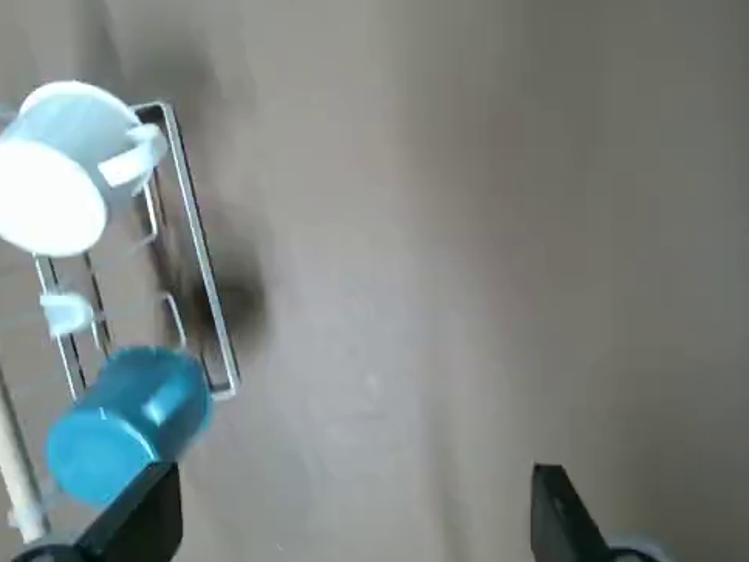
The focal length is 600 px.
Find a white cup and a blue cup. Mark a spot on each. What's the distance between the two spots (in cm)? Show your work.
White cup: at (76, 154), depth ≈ 29.6 cm
Blue cup: at (146, 406), depth ≈ 32.3 cm
Offset in the image plane ≈ 13.3 cm
Depth offset = 32.3 − 29.6 = 2.7 cm
Distance = √(offset in the image plane² + depth offset²) = √(13.3² + 2.7²) = 13.6 cm
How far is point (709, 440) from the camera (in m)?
0.470
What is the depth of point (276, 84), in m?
0.442
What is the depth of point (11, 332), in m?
0.489
